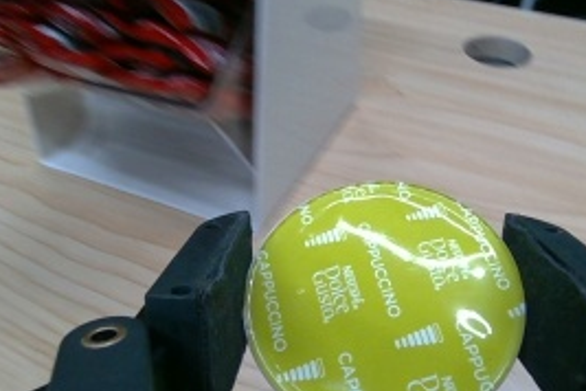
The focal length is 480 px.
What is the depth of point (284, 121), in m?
0.214
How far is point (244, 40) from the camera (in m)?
0.171
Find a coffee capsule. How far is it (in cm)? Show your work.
Location: (385, 308)
Edges: (248, 303), (524, 317)
Span in the image = sqrt((524 - 248)**2 + (317 - 303)**2) = 276 px
Real span ~ 4.9 cm
Distance = focal length * real span / span in the image = 480 * 4.9 / 276 = 8.5 cm
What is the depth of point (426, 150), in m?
0.272
